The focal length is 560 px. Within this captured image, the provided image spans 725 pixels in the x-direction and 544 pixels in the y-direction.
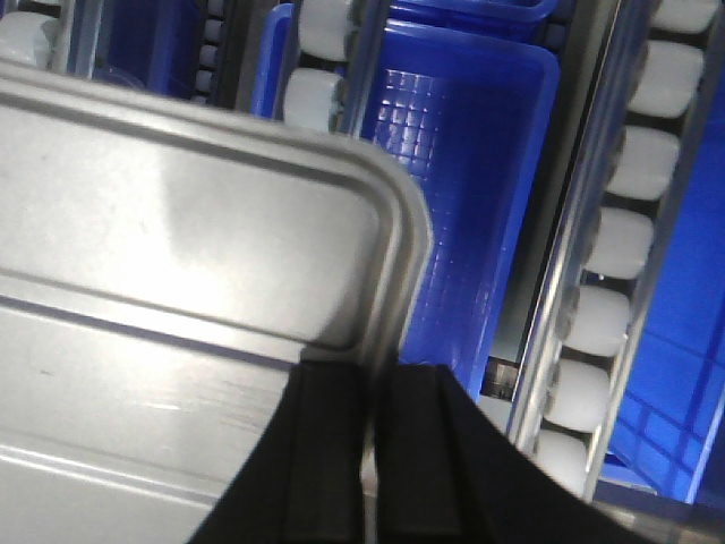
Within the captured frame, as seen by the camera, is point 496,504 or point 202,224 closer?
point 496,504

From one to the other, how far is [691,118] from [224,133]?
0.674 ft

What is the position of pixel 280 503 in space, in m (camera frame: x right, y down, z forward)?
(-0.011, 0.033, 0.074)

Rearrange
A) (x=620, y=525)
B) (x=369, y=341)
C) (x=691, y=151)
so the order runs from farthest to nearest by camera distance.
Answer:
(x=691, y=151) > (x=369, y=341) > (x=620, y=525)

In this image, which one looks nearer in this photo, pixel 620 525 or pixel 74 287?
pixel 620 525

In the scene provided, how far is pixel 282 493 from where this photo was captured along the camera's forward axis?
0.076 metres

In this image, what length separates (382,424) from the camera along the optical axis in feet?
0.321

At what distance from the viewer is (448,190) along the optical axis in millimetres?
738

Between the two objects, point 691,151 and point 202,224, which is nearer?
point 202,224

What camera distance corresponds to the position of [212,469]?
14.9cm

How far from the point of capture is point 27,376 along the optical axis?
0.481 feet

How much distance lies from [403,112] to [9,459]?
0.651 meters

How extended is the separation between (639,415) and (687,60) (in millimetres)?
389

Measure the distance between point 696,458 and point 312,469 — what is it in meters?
0.355

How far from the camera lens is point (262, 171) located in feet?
0.399

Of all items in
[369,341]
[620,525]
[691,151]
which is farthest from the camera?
[691,151]

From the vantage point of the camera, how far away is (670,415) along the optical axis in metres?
0.462

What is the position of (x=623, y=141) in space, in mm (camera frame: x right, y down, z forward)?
(109, -47, 235)

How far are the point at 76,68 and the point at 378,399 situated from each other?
9.10 inches

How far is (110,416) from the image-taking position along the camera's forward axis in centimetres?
14.8

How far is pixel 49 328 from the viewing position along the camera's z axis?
0.459 ft

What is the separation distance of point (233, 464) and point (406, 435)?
0.239ft

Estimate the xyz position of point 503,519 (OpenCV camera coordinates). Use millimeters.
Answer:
(17, 32, 67)
